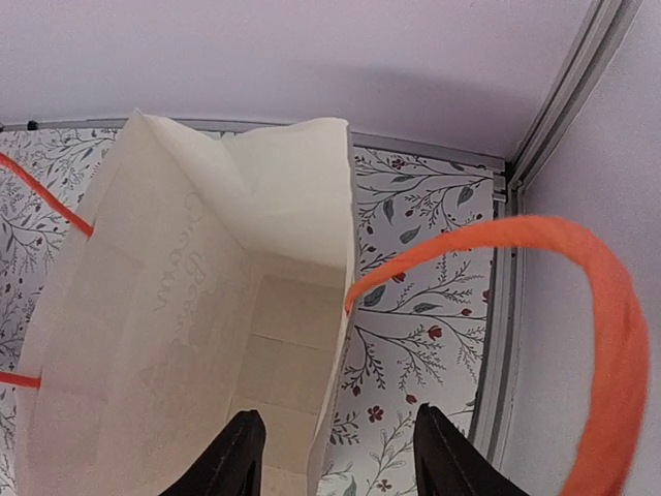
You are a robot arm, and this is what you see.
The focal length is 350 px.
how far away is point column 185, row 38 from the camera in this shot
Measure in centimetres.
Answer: Close to 35.3 cm.
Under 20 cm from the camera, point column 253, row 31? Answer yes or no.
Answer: No
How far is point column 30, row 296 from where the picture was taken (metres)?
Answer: It's 0.407 m away.
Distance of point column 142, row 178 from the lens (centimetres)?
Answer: 15.9 cm, roughly.
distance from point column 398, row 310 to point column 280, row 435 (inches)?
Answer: It comes to 7.1 in.
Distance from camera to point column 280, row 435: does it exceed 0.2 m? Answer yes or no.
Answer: Yes
